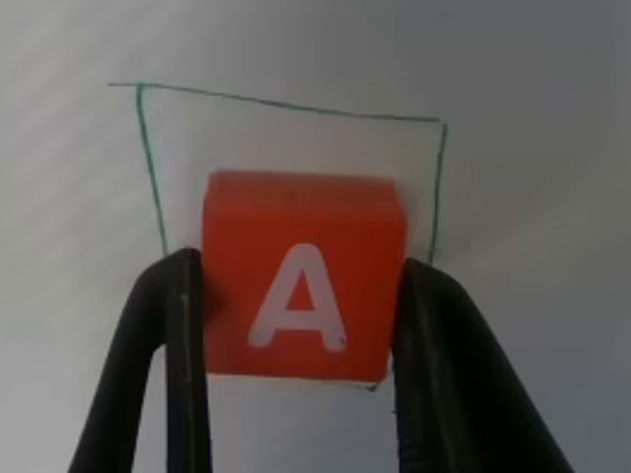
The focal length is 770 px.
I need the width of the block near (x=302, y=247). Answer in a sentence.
The real width of the block near (x=302, y=247) is roughly 2.9 cm.

